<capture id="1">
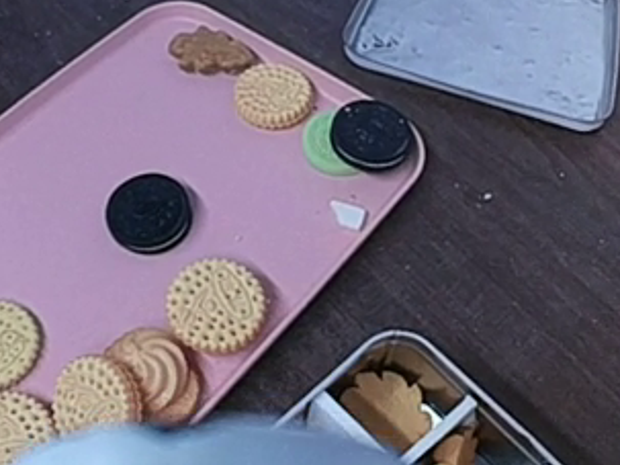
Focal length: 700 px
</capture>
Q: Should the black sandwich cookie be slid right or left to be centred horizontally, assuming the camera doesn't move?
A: right
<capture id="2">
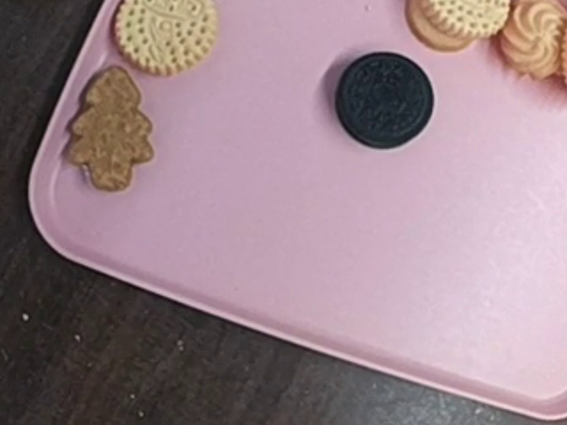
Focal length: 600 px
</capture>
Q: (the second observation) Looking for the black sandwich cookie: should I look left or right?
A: right
